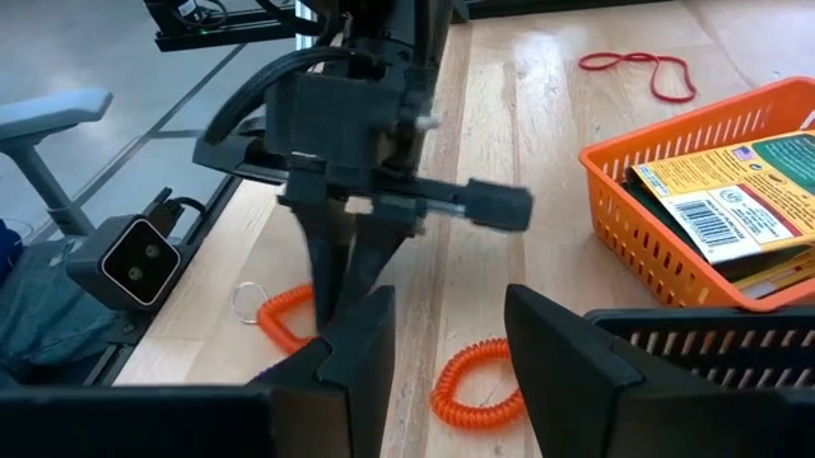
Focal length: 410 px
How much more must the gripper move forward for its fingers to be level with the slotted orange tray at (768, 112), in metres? 0.170 m
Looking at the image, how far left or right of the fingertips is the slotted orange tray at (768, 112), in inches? 8.4 in to the right
